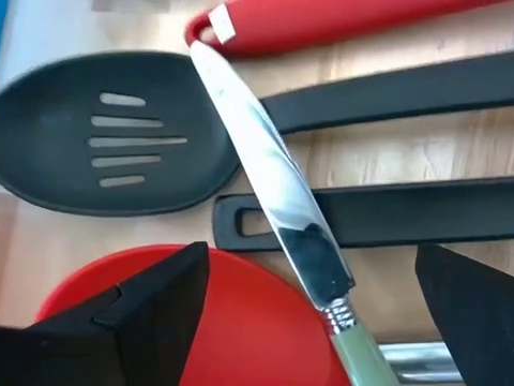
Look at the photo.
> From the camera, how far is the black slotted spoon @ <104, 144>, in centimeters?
The z-distance from the camera to the black slotted spoon @ <104, 144> is 12.9 cm.
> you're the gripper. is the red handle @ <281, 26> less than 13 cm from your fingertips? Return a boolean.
true
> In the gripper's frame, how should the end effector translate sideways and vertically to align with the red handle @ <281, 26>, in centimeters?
The in-plane displacement from the gripper axis to the red handle @ <281, 26> amounts to 1.1 cm to the left and 6.9 cm up.
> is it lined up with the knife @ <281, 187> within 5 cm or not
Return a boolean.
true
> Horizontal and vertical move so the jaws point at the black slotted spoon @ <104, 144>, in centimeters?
Depth aside, aligning with the black slotted spoon @ <104, 144> needs a move of 7.7 cm to the left and 3.0 cm up.
